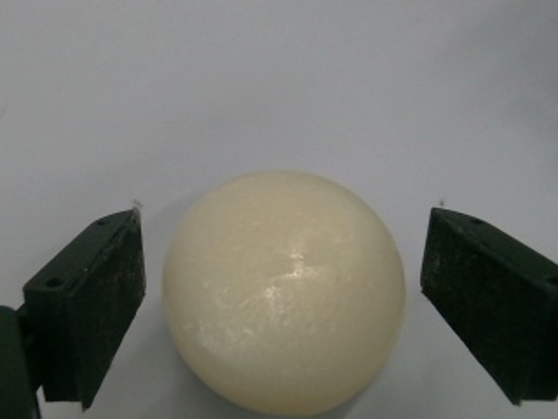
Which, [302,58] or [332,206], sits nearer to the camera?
[332,206]

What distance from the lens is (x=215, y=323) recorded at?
0.299 ft

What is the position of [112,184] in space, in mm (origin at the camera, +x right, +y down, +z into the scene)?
(-66, -10, 144)

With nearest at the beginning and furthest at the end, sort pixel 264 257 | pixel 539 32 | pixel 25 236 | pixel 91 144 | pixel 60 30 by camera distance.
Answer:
pixel 264 257 < pixel 25 236 < pixel 91 144 < pixel 60 30 < pixel 539 32

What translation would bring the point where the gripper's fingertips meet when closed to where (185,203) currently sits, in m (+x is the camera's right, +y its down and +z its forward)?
(-0.035, -0.010, 0.029)

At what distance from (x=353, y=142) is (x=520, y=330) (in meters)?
0.108

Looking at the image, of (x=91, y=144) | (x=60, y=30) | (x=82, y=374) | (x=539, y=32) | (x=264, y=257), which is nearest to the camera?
(x=82, y=374)

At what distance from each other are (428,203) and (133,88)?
0.138 metres

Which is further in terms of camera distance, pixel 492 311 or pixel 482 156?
pixel 482 156

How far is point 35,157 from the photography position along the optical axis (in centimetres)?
14.6

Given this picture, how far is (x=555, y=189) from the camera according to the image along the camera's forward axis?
165mm

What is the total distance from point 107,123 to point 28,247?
0.062 metres

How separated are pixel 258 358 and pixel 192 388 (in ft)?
0.116

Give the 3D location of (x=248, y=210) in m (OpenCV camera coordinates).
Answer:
(-0.009, 0.000, 0.105)

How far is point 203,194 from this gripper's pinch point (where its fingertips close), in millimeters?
45

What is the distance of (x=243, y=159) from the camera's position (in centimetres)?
15.6

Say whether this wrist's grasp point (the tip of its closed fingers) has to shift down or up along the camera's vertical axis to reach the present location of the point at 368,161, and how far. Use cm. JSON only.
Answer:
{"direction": "up", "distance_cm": 2.8}

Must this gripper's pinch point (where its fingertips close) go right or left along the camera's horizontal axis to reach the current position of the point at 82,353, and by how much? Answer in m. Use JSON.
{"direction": "left", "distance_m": 0.034}

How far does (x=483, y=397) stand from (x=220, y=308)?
0.287ft

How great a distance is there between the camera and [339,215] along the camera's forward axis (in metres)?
0.107

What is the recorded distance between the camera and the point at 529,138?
179mm

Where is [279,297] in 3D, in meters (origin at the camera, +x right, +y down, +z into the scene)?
(0.000, 0.022, 0.094)

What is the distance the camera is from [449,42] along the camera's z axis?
0.687 feet

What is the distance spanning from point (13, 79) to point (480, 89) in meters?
0.224

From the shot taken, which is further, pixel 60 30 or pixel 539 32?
pixel 539 32

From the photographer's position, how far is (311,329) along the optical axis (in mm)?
92

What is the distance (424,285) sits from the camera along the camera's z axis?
0.100 m
